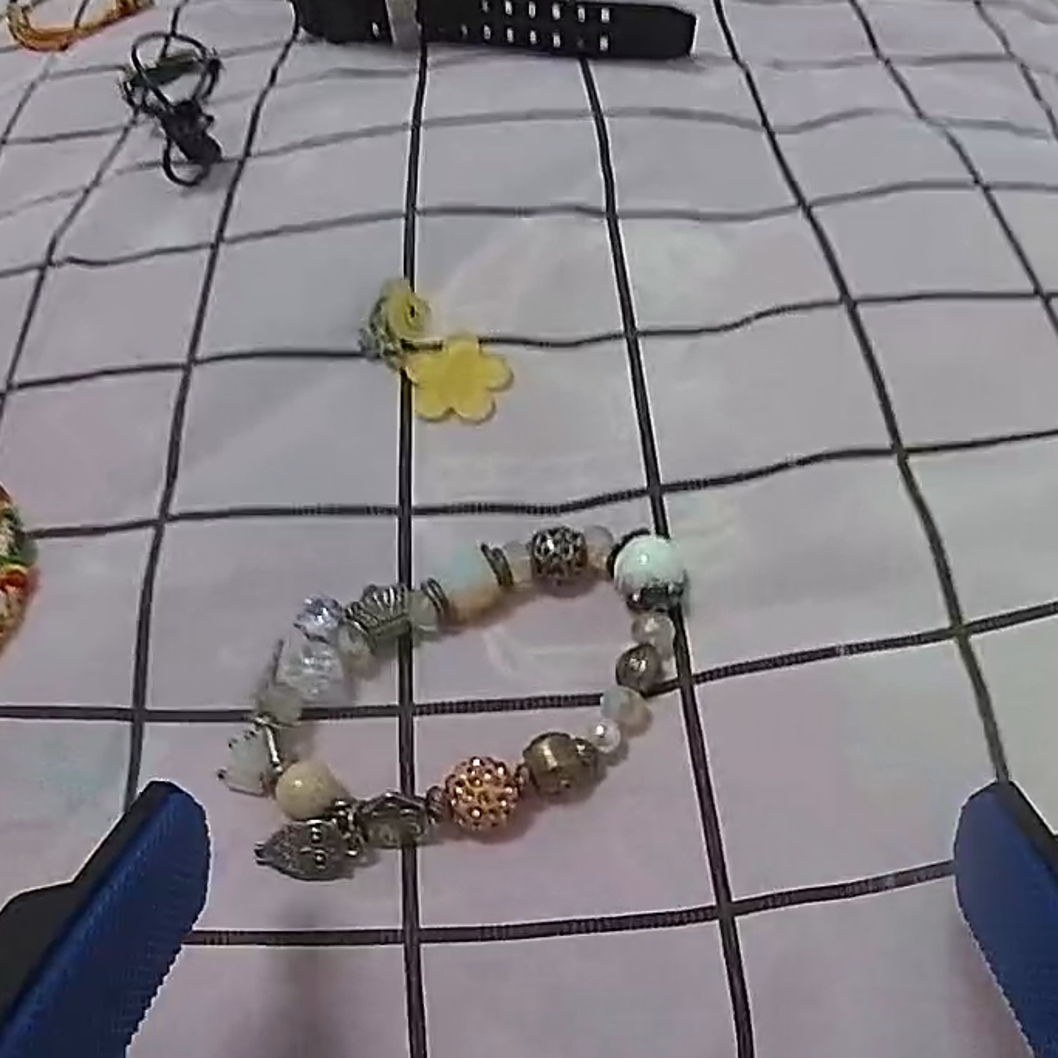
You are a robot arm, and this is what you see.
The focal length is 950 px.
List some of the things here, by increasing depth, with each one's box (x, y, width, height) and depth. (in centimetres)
1. beaded bracelet: [218, 524, 469, 358]; 13.7 cm
2. yellow flower hair tie: [359, 278, 155, 146]; 18.6 cm
3. black cord bracelet: [121, 31, 102, 158]; 26.3 cm

